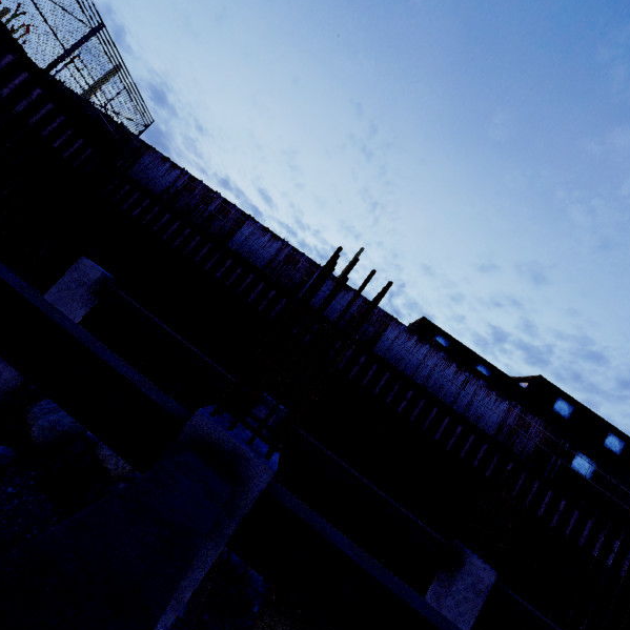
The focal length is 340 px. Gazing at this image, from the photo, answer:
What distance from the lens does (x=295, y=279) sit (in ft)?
49.1

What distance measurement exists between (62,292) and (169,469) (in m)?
7.46

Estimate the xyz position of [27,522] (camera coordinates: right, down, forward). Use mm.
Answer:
(-5026, 3616, 5890)

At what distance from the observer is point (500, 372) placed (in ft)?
65.0

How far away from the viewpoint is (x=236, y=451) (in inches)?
80.2

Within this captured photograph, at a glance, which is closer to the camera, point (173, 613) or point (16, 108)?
point (173, 613)

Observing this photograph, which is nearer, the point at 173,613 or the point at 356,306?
the point at 173,613

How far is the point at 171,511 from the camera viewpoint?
3.92 ft

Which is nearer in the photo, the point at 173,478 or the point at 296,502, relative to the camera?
the point at 173,478

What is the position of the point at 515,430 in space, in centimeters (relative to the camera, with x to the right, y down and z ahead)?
(834, 479, 1427)

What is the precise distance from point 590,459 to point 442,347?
7394 millimetres

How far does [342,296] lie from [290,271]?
2.54m

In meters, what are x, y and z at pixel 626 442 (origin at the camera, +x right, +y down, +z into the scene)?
(15.31, 6.23, 17.00)

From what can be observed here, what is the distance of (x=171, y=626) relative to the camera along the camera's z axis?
6301 mm

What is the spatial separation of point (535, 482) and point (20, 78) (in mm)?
19531

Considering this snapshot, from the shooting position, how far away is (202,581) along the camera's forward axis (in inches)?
290

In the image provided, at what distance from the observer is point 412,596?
223cm

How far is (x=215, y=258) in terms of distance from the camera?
40.5 feet

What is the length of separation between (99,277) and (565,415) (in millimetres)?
20590

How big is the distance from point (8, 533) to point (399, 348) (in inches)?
501

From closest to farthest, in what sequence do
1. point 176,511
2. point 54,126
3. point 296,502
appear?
1. point 176,511
2. point 296,502
3. point 54,126

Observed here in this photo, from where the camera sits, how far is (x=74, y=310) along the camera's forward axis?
7.24m

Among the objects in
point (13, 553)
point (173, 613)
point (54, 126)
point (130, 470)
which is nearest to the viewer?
point (13, 553)
